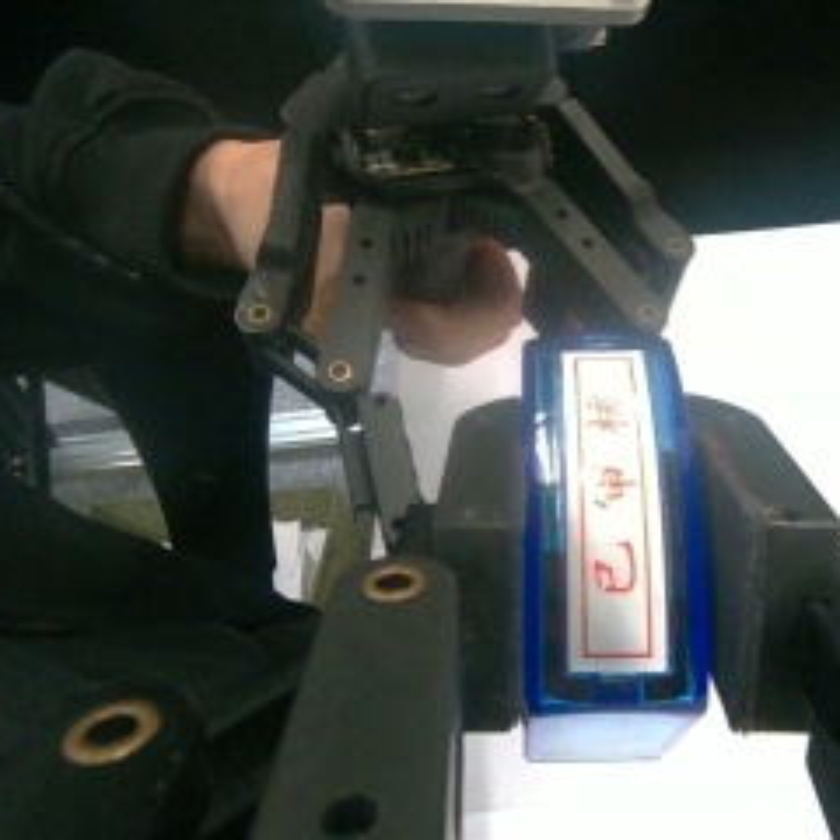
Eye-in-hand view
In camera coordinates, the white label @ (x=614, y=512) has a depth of 3 in.
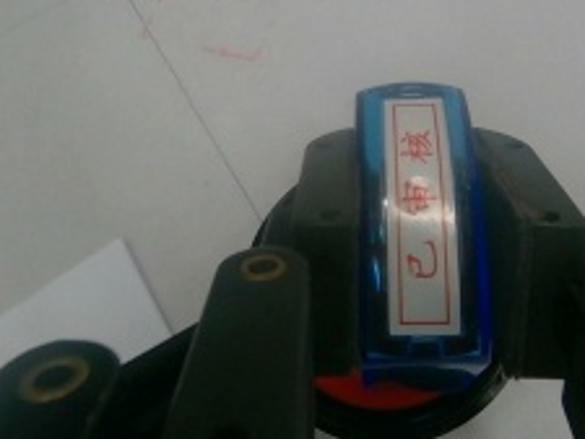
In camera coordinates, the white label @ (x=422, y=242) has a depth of 3 in.
